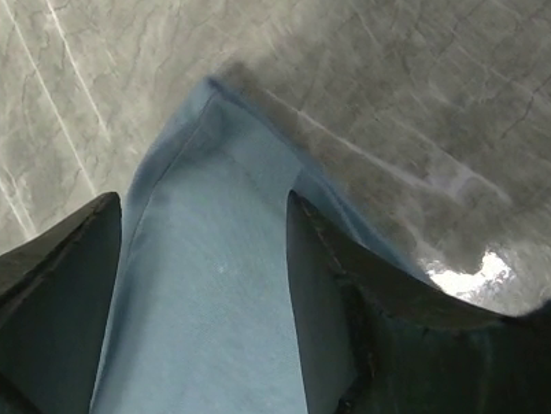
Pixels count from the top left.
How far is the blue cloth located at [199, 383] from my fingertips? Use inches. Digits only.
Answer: 2.9
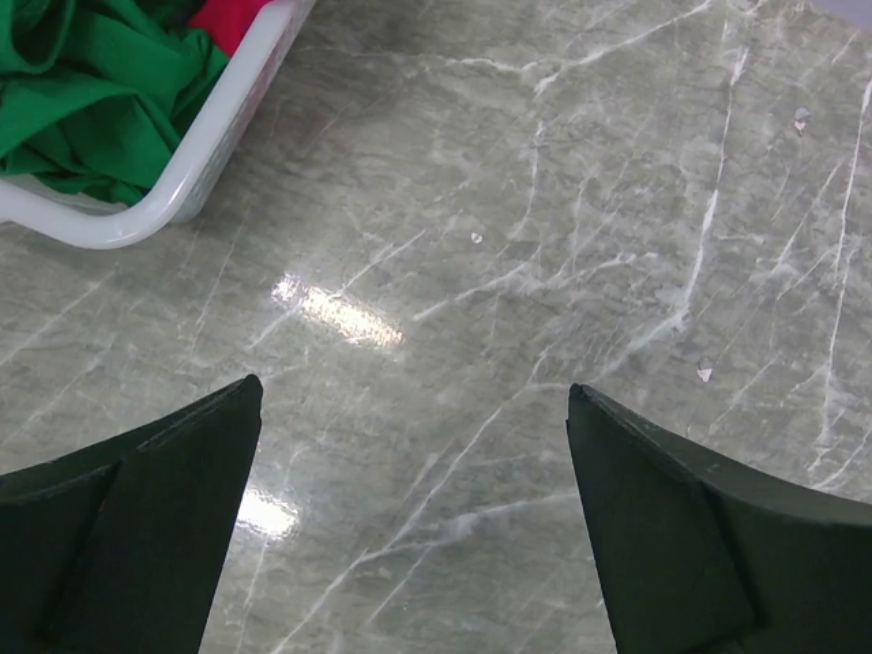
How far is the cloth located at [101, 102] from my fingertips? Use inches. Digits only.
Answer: 8.1
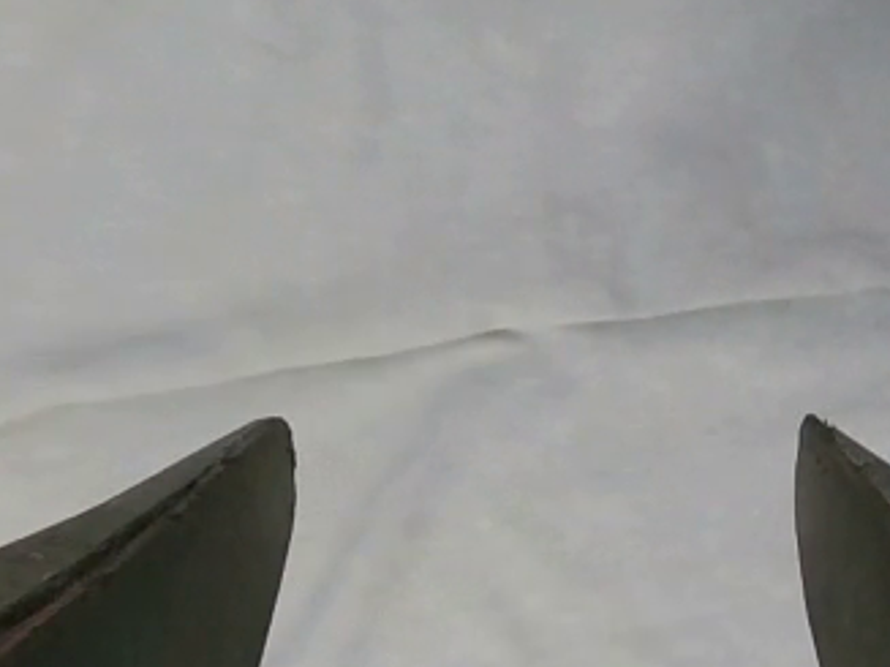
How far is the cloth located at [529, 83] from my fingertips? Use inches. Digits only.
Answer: 4.6
